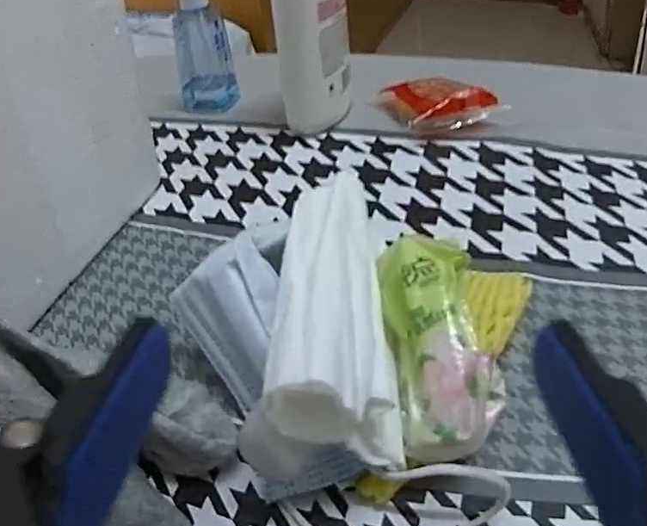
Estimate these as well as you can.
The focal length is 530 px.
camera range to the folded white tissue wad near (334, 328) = 13.6 cm
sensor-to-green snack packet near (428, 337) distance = 16.3 cm
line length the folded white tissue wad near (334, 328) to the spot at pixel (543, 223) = 18.4 cm
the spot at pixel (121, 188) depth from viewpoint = 29.8 cm
